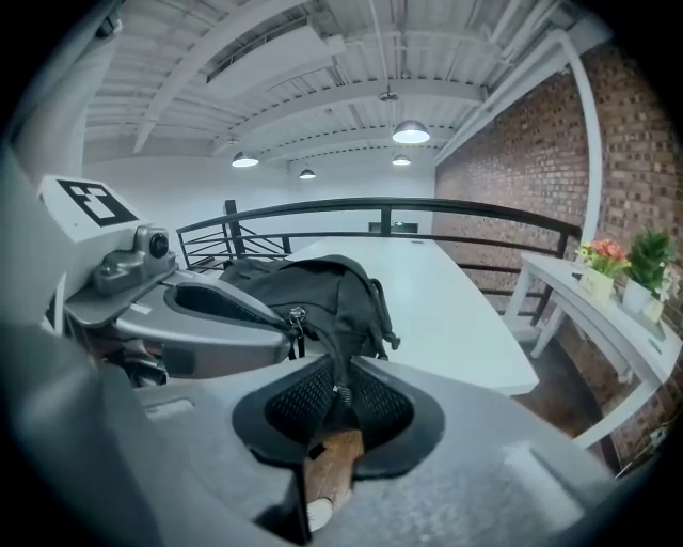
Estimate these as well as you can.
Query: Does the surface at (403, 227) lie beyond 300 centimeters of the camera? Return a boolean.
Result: true
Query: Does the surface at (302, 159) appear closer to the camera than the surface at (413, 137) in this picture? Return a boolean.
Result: false
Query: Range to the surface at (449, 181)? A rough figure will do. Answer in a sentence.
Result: In this image, the depth of the surface at (449, 181) is roughly 357 centimeters.
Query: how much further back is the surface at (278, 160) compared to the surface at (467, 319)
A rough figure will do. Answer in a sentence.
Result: From the viewpoint, the surface at (278, 160) is farther than the surface at (467, 319) by approximately 484 centimeters.
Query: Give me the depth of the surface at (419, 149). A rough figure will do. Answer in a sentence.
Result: The distance between the camera and the surface at (419, 149) comes out to 443 centimeters.
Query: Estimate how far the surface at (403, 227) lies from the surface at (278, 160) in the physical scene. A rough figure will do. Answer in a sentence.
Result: The surface at (403, 227) lies at a distance from the surface at (278, 160) of about 543 centimeters.
